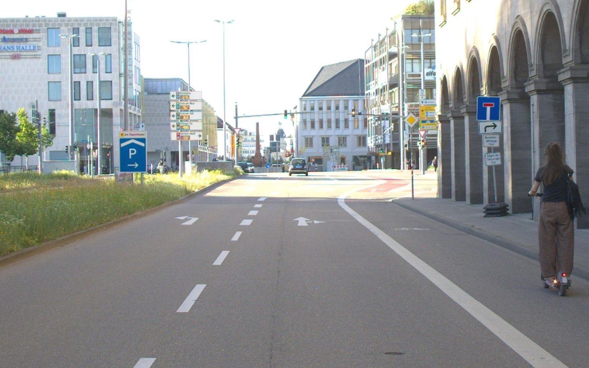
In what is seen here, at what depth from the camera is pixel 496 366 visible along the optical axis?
9661 mm

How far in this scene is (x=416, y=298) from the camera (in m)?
14.5

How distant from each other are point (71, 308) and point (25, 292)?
1514 mm

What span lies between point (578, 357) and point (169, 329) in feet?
12.1

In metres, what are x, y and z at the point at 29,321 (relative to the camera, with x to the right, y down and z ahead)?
(-2.52, 1.29, 12.06)

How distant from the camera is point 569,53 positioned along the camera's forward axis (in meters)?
28.3

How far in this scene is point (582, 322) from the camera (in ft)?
40.3

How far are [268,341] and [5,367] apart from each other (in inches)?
93.1

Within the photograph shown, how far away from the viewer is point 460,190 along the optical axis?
153 ft

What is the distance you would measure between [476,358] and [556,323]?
7.62 feet

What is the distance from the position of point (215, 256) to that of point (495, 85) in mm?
17542

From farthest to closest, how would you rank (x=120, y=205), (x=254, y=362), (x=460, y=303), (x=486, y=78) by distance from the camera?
(x=486, y=78), (x=120, y=205), (x=460, y=303), (x=254, y=362)

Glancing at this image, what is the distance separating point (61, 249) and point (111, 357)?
11443mm

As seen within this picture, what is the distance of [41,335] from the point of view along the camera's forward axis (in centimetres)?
1110

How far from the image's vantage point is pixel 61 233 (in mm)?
22034

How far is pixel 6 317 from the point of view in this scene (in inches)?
491

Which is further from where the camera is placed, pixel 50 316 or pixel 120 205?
pixel 120 205

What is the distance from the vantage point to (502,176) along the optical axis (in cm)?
3586

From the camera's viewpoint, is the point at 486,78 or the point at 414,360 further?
the point at 486,78

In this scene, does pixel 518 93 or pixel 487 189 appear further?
pixel 487 189

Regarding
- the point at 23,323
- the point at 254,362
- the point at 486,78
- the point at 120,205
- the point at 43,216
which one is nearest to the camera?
the point at 254,362

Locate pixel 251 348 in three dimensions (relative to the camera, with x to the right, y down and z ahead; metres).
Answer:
(-0.35, 1.34, 10.46)

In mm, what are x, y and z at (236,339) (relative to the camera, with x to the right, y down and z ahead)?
(-506, 1338, 11045)
